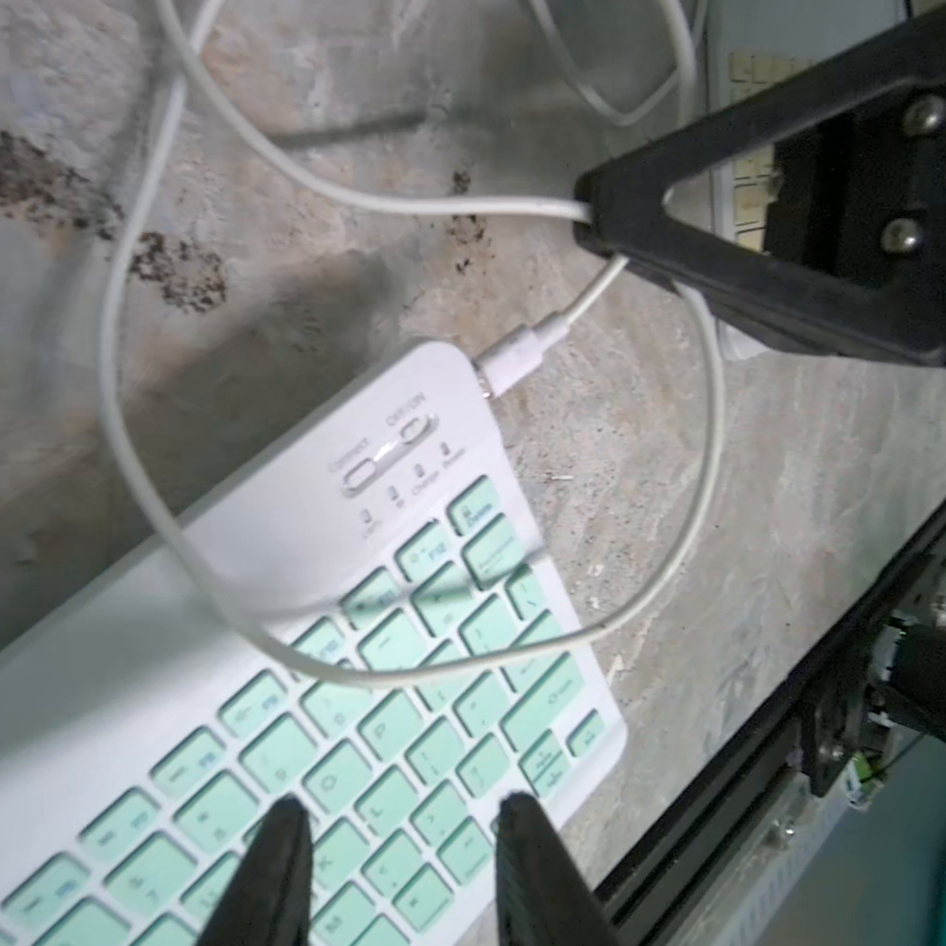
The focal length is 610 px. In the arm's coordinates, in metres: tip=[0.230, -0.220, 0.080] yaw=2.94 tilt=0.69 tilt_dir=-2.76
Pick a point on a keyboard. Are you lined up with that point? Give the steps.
Keyboard: pixel (130, 698)
Spot straight below the gripper: (259, 682)
Error right in the image ≈ -0.028 m
Error up in the image ≈ 0.002 m
Image right, in the arm's axes = (cos(yaw), sin(yaw)) = (cos(2.94), sin(2.94)) = (-0.980, 0.200)
Image up, in the arm's axes = (-sin(yaw), cos(yaw)) = (-0.200, -0.980)
Move = error right × image right + error up × image up = -0.028 × (-0.980, 0.200) + 0.002 × (-0.200, -0.980) = (0.027, -0.008) m
New position = tip + move = (0.230, -0.220) + (0.027, -0.008) = (0.257, -0.228) m
Length of the move = √(0.027² + (-0.008)²) = 0.028 m
Lined up (within 0.02 m)? 0.028 ≥ 0.02, so no
